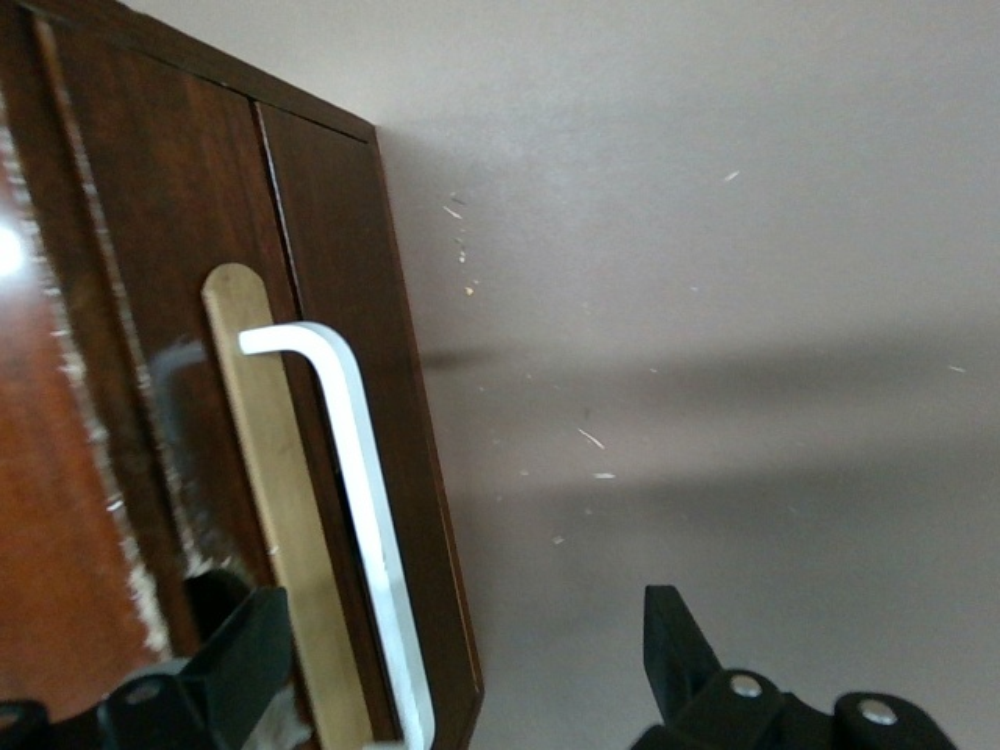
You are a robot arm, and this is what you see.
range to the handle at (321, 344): 181 millimeters
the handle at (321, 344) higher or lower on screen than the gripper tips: Higher
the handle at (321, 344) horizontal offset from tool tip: Left: 45 millimeters
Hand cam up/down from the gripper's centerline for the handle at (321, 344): Up
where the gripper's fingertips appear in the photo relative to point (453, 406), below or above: Below
